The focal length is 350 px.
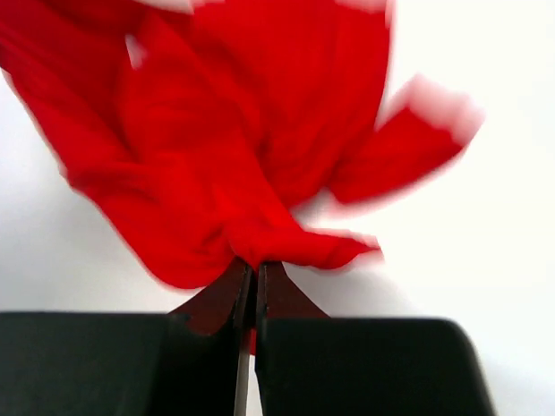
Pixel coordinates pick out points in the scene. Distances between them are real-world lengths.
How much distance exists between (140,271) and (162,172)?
0.167 metres

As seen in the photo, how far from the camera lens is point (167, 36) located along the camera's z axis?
0.248 m

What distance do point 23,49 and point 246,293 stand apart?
0.190 meters

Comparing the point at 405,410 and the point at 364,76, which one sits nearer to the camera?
the point at 405,410

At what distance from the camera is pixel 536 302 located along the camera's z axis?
0.240 metres

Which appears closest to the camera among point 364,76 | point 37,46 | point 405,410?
point 405,410

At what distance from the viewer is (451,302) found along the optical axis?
0.835 feet

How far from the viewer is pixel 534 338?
23.8cm

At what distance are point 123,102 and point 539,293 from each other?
31.2cm

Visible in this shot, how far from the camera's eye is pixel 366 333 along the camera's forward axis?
3.3cm

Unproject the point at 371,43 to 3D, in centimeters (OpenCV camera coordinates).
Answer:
(7.2, -12.6, 27.1)

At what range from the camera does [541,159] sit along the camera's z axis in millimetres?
249

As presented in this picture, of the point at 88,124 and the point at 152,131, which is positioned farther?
the point at 152,131

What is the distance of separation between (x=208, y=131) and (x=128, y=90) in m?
0.065

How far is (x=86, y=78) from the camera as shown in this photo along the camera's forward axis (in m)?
0.217

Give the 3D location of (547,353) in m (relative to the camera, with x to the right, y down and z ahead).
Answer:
(0.184, 0.099, 0.235)

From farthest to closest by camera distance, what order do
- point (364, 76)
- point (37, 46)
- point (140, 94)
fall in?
point (364, 76) > point (140, 94) > point (37, 46)

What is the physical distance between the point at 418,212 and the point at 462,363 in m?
0.253

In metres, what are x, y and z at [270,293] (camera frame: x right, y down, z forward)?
(-0.002, 0.023, 0.092)

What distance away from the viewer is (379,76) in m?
0.268

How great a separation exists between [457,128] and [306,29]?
0.441ft

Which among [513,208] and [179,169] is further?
[513,208]

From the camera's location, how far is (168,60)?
0.245 meters
